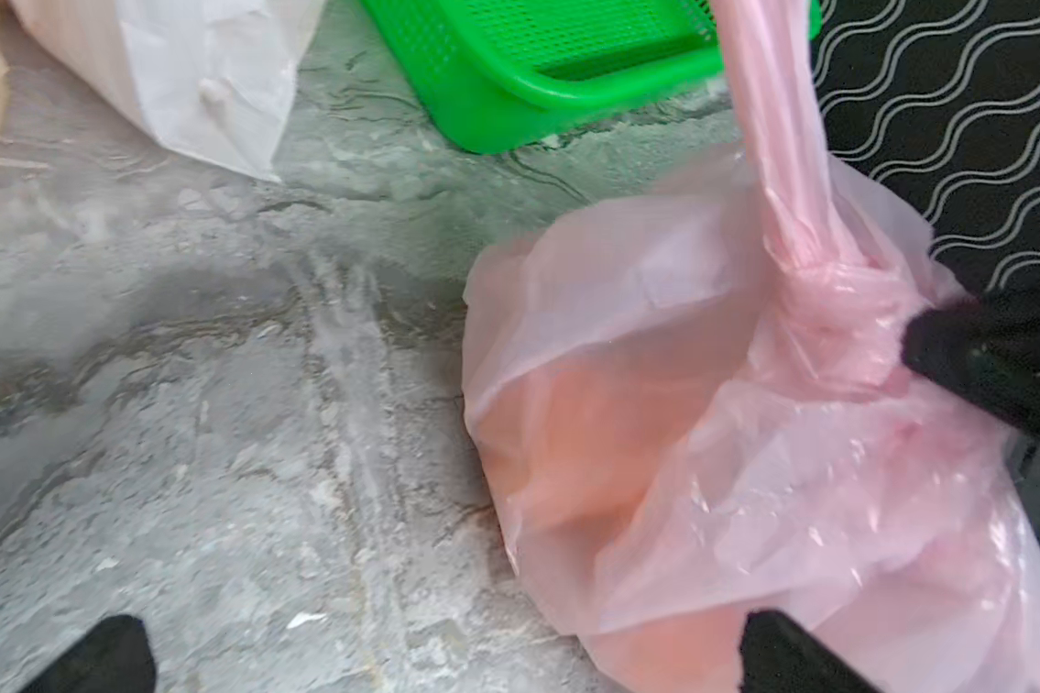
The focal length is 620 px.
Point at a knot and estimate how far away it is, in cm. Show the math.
Position in the image: (836, 313)
Opposite edges: (820, 396), (858, 264)
Apparent size = √((858 - 820)² + (396 - 264)²) = 137 px
Physical size ≈ 3.9 cm
Depth = focal length · physical size / apparent size = 620 · 3.9 / 137 = 17.6 cm
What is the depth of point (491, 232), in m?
0.39
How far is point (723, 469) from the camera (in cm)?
20.0
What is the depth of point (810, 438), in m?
0.19
